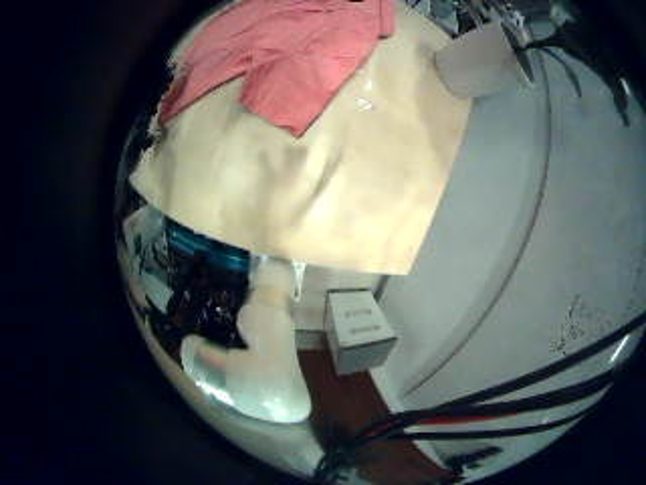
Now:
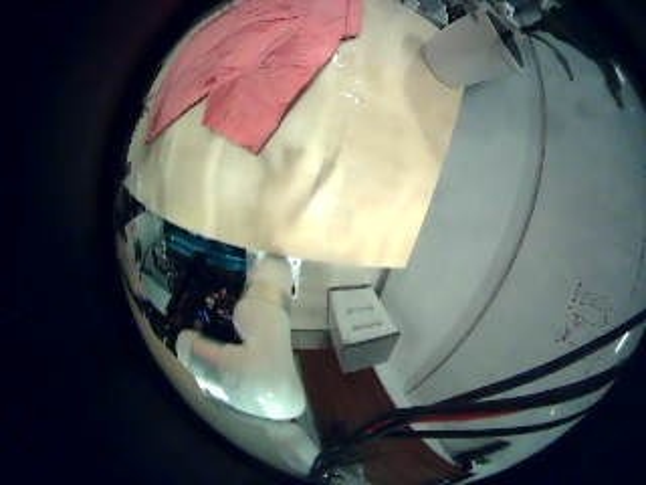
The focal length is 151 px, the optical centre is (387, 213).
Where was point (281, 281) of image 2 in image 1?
[285, 285]
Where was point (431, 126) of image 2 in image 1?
[438, 135]
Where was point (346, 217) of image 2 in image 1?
[351, 223]
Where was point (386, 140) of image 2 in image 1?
[394, 148]
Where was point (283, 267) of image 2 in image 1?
[287, 271]
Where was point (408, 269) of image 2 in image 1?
[409, 276]
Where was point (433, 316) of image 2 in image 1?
[431, 322]
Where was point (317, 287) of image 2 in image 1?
[316, 288]
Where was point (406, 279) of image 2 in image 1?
[406, 285]
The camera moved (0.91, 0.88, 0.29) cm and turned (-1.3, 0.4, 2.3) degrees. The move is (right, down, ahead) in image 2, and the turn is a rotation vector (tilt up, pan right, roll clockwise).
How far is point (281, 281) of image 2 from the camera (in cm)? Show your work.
Same point in image 1: (285, 285)
Lens distortion: too large to triangulate
Depth ≈ 22.7 cm
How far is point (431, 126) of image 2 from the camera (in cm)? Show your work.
Same point in image 1: (438, 135)
Lens distortion: too large to triangulate
Depth ≈ 34.3 cm
